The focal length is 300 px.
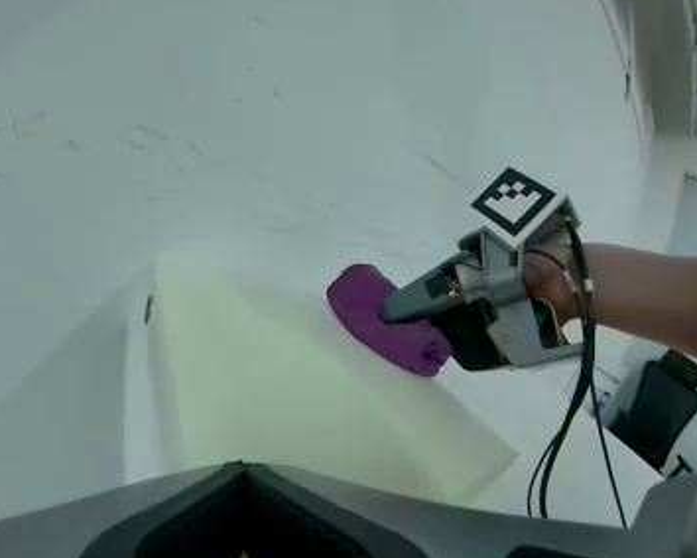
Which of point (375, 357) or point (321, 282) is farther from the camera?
point (321, 282)

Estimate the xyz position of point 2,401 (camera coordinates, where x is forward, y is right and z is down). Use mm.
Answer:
(195, -443, 152)

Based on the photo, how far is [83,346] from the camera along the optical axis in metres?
0.262

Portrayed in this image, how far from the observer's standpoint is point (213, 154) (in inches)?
12.20

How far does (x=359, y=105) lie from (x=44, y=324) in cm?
50.2

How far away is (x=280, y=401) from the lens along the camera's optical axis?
150 mm

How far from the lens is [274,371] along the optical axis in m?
0.177

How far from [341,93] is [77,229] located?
0.370m

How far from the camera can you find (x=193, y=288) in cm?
26.1

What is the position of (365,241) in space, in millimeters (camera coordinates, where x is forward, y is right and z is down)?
(485, 27, -58)

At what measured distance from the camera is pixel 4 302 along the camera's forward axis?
0.623ft

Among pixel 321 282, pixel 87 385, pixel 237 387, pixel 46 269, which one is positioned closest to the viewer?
pixel 237 387

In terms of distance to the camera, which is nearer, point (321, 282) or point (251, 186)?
point (251, 186)

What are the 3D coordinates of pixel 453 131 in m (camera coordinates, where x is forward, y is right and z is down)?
(0.533, 0.194, -0.259)

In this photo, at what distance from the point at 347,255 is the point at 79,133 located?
1.269ft

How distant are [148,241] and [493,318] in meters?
0.366

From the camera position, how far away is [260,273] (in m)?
0.393

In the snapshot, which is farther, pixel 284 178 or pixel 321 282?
pixel 321 282

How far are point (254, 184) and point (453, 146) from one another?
376mm

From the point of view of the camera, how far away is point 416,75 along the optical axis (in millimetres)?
450

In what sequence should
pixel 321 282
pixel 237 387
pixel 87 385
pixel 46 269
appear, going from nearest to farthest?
pixel 237 387 → pixel 46 269 → pixel 87 385 → pixel 321 282

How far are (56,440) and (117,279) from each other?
0.287 m

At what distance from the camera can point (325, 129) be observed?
0.387 meters
